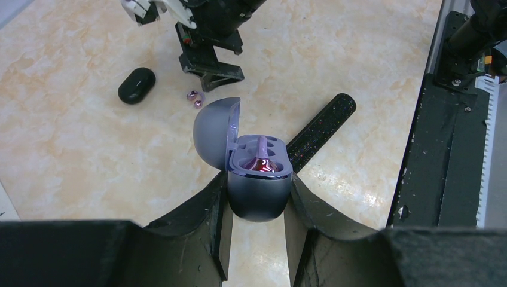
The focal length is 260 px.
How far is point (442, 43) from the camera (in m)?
0.49
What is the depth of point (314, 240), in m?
0.07
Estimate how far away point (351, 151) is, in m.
0.41
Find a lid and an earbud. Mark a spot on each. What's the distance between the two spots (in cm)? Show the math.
Lid: pixel (217, 119), depth ≈ 10.3 cm
Earbud: pixel (196, 97), depth ≈ 41.9 cm
Gap across the image ≈ 10.6 cm
Depth gap = 41.9 - 10.3 = 31.6 cm
Total distance = √(gap across the image² + depth gap²) = √(10.6² + 31.6²) = 33.3 cm
